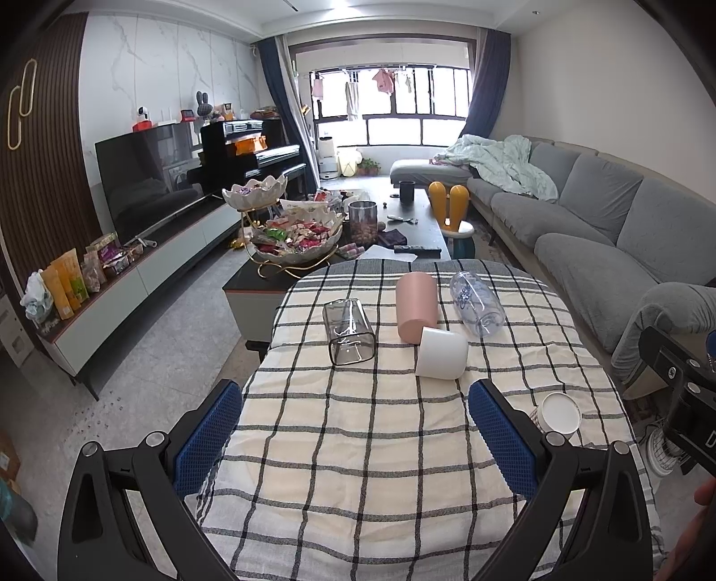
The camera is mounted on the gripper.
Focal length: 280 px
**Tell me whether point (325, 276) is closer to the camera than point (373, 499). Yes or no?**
no

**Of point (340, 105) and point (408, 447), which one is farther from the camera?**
point (340, 105)

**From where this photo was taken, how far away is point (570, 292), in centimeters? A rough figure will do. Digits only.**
79

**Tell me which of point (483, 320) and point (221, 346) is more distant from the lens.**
point (221, 346)

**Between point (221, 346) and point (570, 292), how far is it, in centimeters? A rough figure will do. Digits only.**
149

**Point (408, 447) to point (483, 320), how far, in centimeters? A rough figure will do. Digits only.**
23

